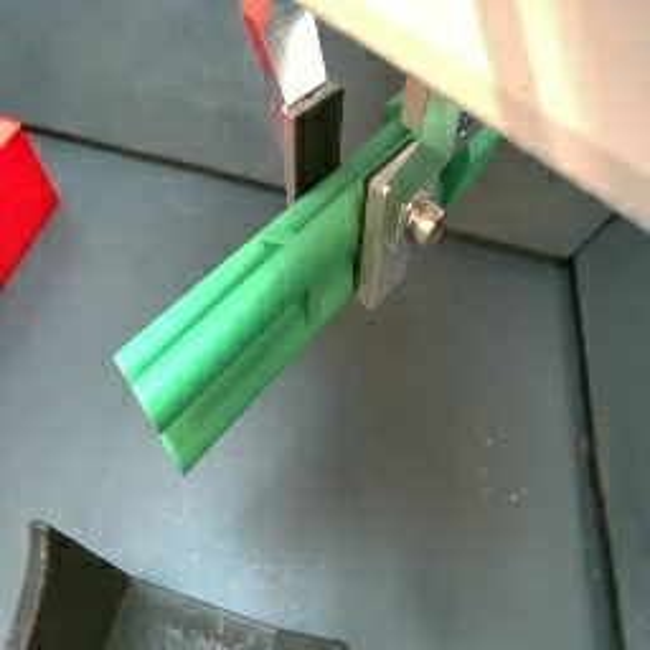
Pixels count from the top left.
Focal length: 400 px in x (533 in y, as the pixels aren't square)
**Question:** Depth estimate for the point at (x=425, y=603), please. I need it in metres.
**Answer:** Roughly 0.185 metres.

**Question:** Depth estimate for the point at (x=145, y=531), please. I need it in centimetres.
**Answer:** Roughly 19.6 centimetres from the viewpoint.

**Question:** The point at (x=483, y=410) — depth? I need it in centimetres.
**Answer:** It's roughly 22.8 centimetres from the lens.

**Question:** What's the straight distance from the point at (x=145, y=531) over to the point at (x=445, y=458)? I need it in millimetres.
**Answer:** Just about 157 millimetres.

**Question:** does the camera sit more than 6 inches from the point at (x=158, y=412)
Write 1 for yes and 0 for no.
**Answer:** 0

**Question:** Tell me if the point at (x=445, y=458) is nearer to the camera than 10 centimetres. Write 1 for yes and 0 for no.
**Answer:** 0

